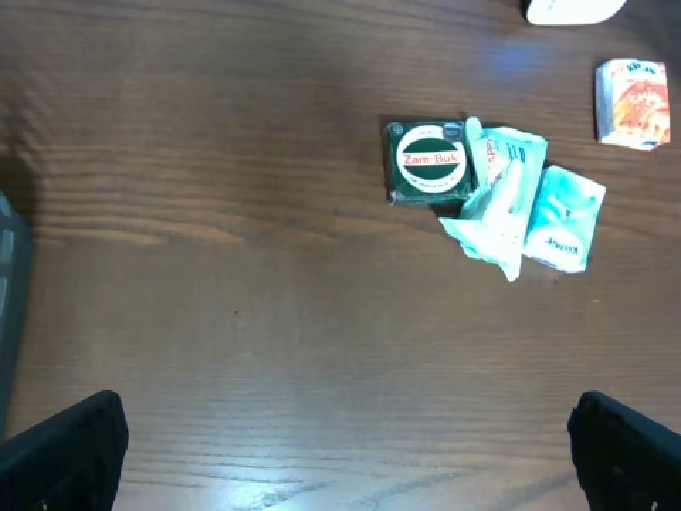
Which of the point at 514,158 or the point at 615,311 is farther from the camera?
the point at 615,311

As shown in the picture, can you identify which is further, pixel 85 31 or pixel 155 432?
pixel 85 31

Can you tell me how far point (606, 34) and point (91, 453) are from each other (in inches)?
20.21

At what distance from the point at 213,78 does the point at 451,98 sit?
204 mm

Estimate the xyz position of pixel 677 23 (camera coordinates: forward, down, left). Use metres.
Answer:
(0.436, -0.223, -0.324)

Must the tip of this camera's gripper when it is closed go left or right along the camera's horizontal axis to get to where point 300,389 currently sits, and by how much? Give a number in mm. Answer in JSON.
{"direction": "left", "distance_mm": 30}

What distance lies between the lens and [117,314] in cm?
34.6

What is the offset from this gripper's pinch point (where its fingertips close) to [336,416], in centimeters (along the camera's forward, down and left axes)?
(25.3, 8.8, 0.2)

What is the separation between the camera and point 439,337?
366 mm

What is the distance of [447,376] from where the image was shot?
36.1 centimetres

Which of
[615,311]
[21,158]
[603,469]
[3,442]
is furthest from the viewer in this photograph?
[615,311]

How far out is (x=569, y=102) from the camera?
0.410 metres

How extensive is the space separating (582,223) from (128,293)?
35.6 cm

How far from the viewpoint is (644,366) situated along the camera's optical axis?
0.377 metres

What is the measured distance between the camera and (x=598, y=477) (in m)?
0.085

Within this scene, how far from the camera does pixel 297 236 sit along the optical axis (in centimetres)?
36.8

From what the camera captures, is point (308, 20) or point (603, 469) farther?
point (308, 20)

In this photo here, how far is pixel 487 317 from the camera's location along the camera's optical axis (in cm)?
37.2

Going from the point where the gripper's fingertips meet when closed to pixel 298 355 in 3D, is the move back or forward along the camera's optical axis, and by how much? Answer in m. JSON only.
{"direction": "forward", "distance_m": 0.258}

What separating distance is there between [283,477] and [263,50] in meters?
0.343

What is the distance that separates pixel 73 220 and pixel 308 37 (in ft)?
0.802

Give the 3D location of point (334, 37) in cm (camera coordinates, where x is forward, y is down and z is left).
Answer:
(40.0, -18.9, 0.6)

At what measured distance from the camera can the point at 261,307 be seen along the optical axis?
357 millimetres

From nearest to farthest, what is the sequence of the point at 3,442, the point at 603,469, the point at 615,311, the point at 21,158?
1. the point at 603,469
2. the point at 3,442
3. the point at 21,158
4. the point at 615,311

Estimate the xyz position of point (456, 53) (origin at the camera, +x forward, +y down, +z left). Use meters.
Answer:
(0.408, -0.180, -0.103)

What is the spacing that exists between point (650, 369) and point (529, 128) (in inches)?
8.94

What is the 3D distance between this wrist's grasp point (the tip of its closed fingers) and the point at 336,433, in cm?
27.1
